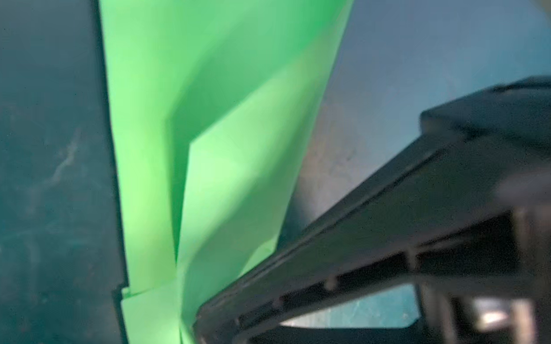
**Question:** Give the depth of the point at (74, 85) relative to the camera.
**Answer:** 7.4 centimetres

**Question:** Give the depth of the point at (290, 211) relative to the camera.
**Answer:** 11.3 centimetres

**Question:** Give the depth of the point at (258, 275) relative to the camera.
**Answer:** 7.7 centimetres

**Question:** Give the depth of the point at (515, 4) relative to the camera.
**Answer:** 24.6 centimetres

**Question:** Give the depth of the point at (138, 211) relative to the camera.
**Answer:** 7.9 centimetres

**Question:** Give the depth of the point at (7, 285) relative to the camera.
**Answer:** 5.9 centimetres

